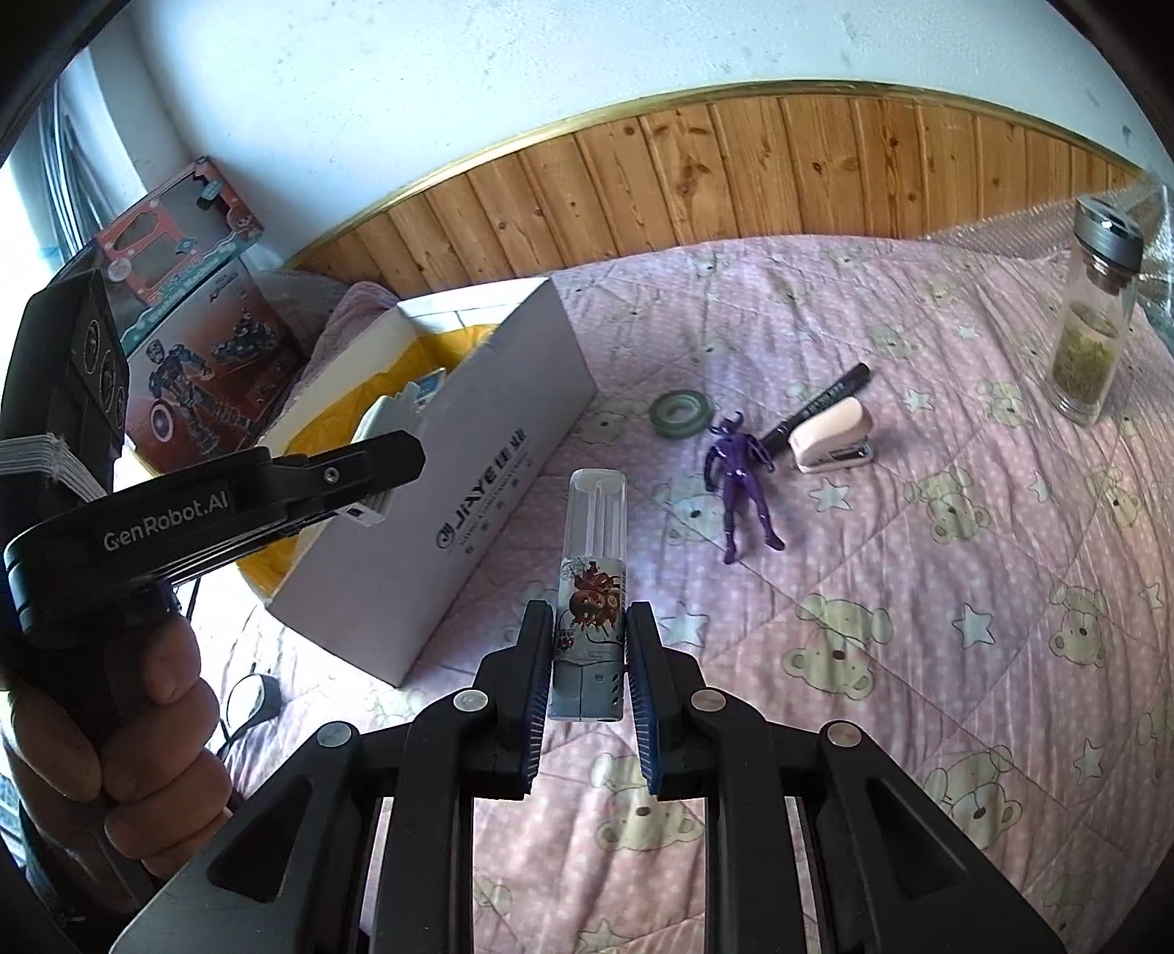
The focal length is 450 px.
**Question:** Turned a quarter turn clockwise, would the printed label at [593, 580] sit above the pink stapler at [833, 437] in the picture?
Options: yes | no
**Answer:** yes

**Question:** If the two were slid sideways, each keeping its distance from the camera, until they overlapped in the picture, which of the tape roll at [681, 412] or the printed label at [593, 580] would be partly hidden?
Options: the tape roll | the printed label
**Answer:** the tape roll

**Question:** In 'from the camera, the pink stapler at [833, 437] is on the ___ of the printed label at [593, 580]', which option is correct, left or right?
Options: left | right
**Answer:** right

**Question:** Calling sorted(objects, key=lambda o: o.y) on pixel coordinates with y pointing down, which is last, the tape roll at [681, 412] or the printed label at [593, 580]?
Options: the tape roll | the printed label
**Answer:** the printed label

